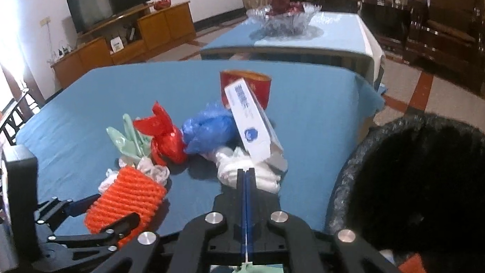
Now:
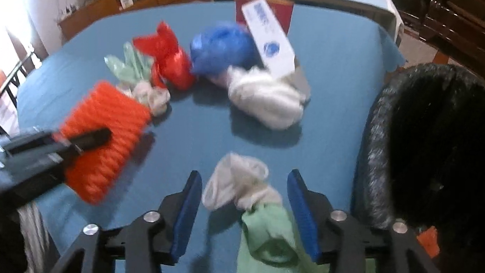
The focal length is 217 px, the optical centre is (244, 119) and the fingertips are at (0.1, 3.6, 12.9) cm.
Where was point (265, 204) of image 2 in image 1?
[247, 265]
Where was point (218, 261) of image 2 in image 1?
out of view
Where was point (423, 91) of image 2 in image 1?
[392, 147]
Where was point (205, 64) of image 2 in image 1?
[196, 147]
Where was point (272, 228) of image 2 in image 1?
out of view
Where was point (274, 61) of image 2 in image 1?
[253, 145]
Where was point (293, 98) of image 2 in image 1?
[270, 179]
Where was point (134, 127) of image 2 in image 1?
[151, 206]
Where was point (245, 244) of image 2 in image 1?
out of view
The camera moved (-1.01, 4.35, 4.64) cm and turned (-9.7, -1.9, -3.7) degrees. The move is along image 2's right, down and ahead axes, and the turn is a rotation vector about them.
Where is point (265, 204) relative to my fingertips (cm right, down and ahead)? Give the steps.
Same point in image 1: (247, 265)
Lens distortion: too large to triangulate
Depth ≈ 13.8 cm
Right of the camera ≈ 1.4 cm
Down from the camera ≈ 5.8 cm
From the fingertips = (right, down, depth) − fingertips = (1.4, 5.8, 13.8) − (0.1, 3.6, 12.9) = (1.3, 2.2, 0.9) cm
Between the fingers? no
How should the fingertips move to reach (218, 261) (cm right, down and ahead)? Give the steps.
Same point in image 1: out of view, so can't triangulate
Depth ≈ 12.6 cm
Right of the camera ≈ -1.8 cm
Down from the camera ≈ 9.9 cm
From the fingertips = (right, down, depth) − fingertips = (-1.8, 9.9, 12.6) − (0.1, 3.6, 12.9) = (-1.9, 6.3, -0.3) cm
Between the fingers? no
